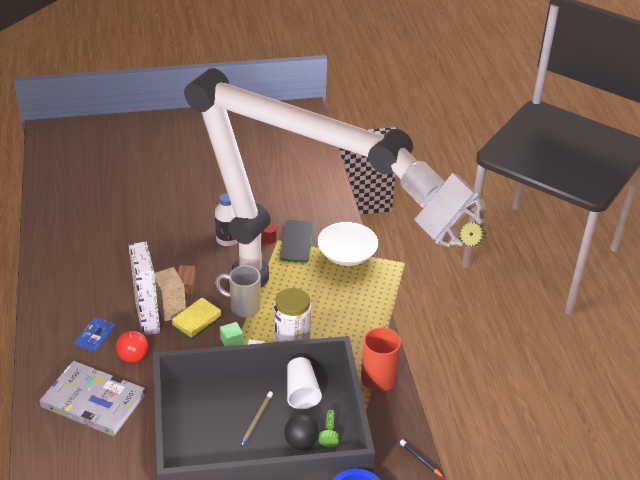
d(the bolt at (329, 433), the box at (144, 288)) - 0.5 m.
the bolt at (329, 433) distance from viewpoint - 2.0 m.
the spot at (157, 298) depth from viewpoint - 2.3 m.
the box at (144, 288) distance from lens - 2.2 m.
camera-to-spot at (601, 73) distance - 3.4 m.
